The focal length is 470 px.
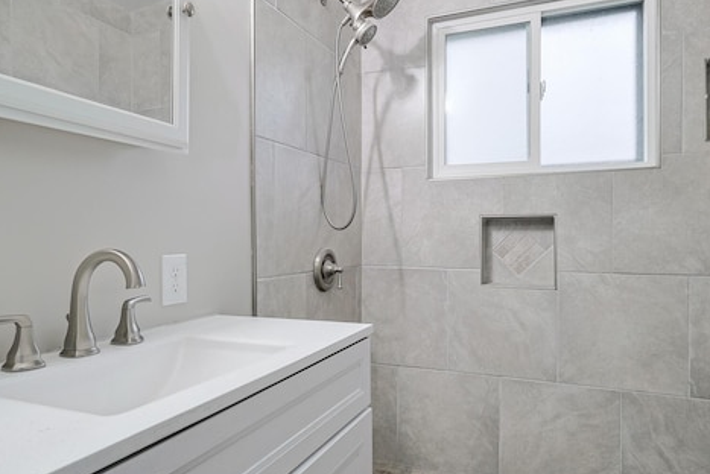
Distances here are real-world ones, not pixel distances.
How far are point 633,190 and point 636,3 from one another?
76 cm

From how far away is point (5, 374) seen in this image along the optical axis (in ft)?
2.43

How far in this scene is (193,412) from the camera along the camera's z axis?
1.97ft

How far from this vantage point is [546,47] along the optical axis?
6.44 ft

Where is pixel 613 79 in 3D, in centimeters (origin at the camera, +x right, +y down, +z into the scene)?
(104, -64, 187)

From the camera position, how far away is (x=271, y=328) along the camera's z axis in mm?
1115

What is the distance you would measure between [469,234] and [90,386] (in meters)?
1.52

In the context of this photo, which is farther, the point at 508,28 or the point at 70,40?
the point at 508,28

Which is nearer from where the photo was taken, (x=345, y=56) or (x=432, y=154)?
(x=345, y=56)

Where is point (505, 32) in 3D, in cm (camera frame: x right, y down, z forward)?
(66, -90, 203)

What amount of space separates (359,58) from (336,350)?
61.9 inches

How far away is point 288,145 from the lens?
5.28ft

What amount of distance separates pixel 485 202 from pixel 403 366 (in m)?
0.81

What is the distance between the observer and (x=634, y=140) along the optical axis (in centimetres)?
184

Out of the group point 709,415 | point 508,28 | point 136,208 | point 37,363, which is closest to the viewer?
point 37,363

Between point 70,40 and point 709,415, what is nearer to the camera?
point 70,40

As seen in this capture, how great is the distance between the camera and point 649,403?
1.75 meters

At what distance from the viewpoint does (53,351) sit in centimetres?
89

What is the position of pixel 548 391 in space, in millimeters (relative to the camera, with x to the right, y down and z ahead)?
(763, 607, 1879)

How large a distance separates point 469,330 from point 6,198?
1.67 meters

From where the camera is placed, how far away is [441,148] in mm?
2104

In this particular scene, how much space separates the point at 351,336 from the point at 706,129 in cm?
151

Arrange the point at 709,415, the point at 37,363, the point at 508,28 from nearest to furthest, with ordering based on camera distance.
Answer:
the point at 37,363 < the point at 709,415 < the point at 508,28
